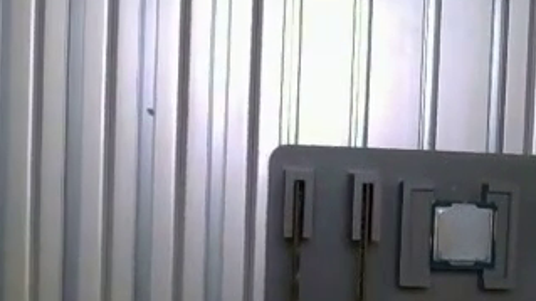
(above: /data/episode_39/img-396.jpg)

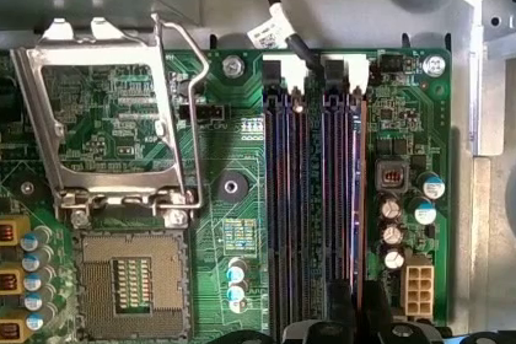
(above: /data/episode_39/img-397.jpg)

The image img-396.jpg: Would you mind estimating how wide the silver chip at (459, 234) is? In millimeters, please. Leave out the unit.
33

